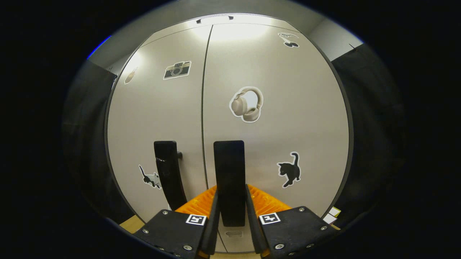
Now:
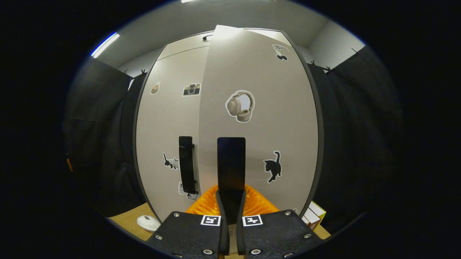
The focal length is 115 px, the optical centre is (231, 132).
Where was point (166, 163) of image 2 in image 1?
[145, 179]
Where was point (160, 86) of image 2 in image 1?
[136, 73]
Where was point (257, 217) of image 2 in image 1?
on the gripper
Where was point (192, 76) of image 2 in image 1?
[178, 54]
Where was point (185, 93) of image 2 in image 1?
[165, 76]
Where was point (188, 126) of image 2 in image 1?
[169, 124]
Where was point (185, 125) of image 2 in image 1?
[164, 121]
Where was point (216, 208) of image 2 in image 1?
on the gripper
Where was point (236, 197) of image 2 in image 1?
on the gripper
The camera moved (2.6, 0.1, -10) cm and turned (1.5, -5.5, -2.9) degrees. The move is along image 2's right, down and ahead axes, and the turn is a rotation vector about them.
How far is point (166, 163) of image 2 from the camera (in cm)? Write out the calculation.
In image 1: (145, 179)
Lens distortion: too large to triangulate
Depth ≈ 26.2 cm
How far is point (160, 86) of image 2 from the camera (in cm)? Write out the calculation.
In image 1: (136, 73)
Lens distortion: too large to triangulate
Depth ≈ 28.8 cm
